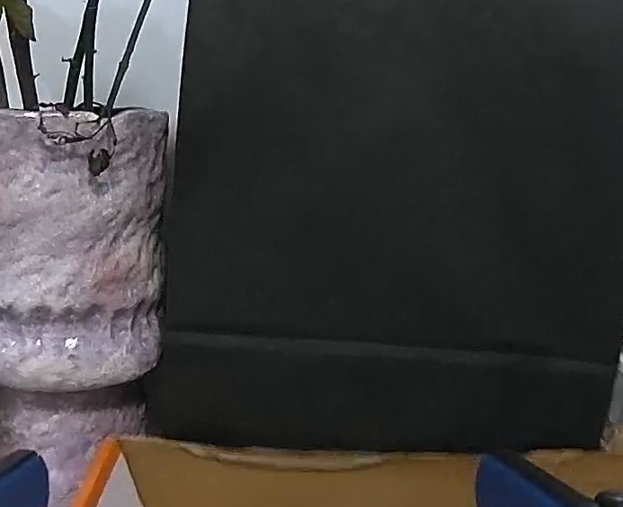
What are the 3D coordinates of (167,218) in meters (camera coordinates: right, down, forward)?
(-0.072, -0.018, 0.333)

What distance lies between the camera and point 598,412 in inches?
13.77

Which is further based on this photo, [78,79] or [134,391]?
[134,391]

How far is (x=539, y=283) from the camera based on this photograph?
338 mm

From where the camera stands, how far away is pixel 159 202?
0.347 meters

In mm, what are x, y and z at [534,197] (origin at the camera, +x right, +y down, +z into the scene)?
(114, -29, 330)

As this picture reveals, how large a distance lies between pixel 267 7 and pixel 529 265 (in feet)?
0.610

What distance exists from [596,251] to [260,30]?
0.678 ft

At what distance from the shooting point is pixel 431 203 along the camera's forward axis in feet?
1.093

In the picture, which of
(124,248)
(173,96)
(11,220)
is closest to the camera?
(11,220)

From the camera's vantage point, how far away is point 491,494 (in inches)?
5.07

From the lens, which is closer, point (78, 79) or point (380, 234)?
point (78, 79)

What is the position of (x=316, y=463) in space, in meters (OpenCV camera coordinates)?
(0.004, 0.109, 0.339)

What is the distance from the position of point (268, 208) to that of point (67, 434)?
0.549 feet

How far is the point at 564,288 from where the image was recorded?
1.109 feet

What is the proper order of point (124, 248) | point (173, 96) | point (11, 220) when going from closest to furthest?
point (11, 220) < point (124, 248) < point (173, 96)

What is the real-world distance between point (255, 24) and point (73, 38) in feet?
0.531

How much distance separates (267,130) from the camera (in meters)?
0.327

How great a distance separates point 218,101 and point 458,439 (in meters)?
0.217

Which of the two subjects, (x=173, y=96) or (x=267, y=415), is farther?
(x=173, y=96)

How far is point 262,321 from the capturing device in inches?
13.43

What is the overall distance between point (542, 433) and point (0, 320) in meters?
0.299

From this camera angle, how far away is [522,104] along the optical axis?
32.3cm
